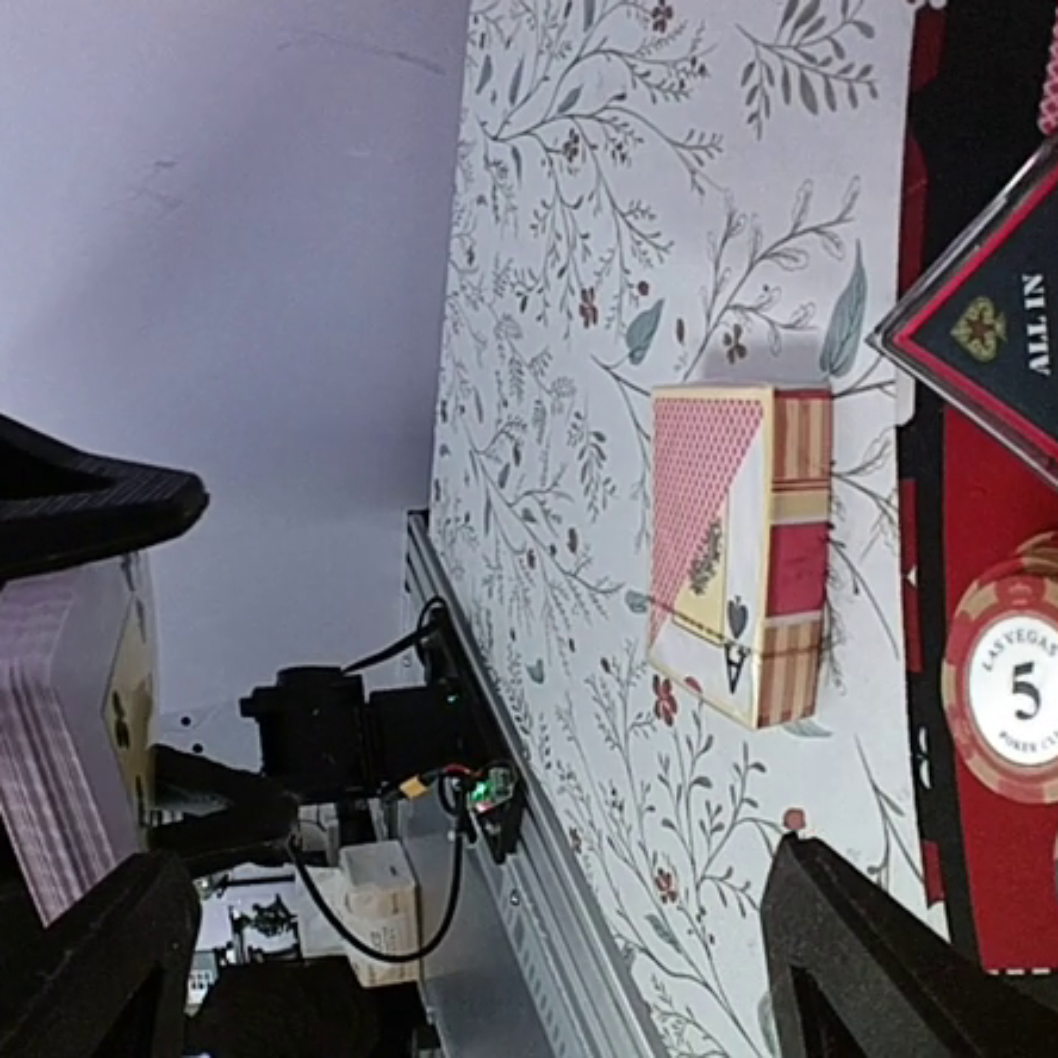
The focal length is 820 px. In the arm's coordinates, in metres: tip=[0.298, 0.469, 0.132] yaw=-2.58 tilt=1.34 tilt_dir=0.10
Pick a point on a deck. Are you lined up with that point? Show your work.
Deck: pixel (53, 725)
Spot straight below the gripper: (989, 766)
Error right in the image ≈ -0.009 m
Error up in the image ≈ 0.023 m
Image right, in the arm's axes = (cos(yaw), sin(yaw)) = (cos(-2.58), sin(-2.58)) = (-0.846, -0.533)
Image up, in the arm's axes = (-sin(yaw), cos(yaw)) = (0.533, -0.846)
Move = error right × image right + error up × image up = -0.009 × (-0.846, -0.533) + 0.023 × (0.533, -0.846) = (0.020, -0.015) m
Target = tip + move = (0.298, 0.469) + (0.020, -0.015) = (0.318, 0.454) m
Distance to move = √(0.020² + (-0.015)²) = 0.025 m
Lined up (within 0.02 m)? 0.025 ≥ 0.02, so no
